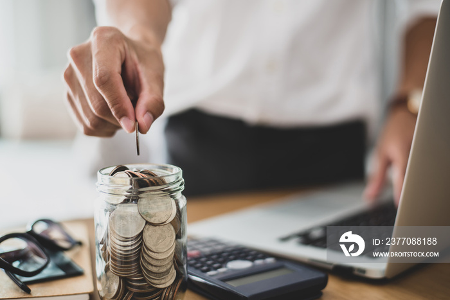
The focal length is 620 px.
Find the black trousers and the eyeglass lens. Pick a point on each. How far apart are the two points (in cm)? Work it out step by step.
Black trousers: at (261, 153), depth ≈ 106.8 cm
Eyeglass lens: at (53, 232), depth ≈ 74.6 cm
Offset across the image ≈ 28.4 cm
Depth offset = 106.8 - 74.6 = 32.2 cm
Straight-line distance = √(offset across the image² + depth offset²) = √(28.4² + 32.2²) = 42.9 cm
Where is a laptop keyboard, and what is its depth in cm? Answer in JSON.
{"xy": [351, 220], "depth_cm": 78.9}
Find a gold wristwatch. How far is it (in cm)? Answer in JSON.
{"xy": [408, 101], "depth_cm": 100.2}
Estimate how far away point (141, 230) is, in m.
0.57
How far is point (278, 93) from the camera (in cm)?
104.6
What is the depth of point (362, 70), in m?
1.11
